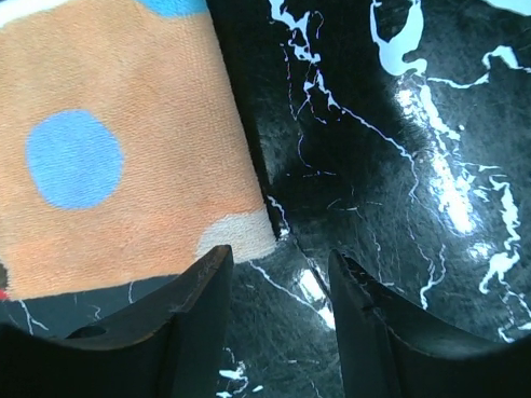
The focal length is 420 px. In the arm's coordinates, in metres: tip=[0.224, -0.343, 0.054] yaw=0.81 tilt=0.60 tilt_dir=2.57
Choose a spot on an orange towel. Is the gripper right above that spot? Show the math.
Orange towel: at (99, 162)
Going straight down, the gripper lands at: (293, 224)
Offset right in the picture ≈ -0.081 m
Offset up in the picture ≈ 0.029 m
Picture right, in the arm's axes = (cos(yaw), sin(yaw)) = (cos(0.81), sin(0.81)) = (0.689, 0.724)
Picture up, in the arm's axes = (-sin(yaw), cos(yaw)) = (-0.724, 0.689)
Move = offset right × picture right + offset up × picture up = -0.081 × (0.689, 0.724) + 0.029 × (-0.724, 0.689) = (-0.077, -0.039) m
Goal = tip + move = (0.224, -0.343) + (-0.077, -0.039) = (0.147, -0.382) m
Distance to move = √((-0.077)² + (-0.039)²) = 0.086 m
Lined up (within 0.02 m)? 0.086 ≥ 0.02, so no
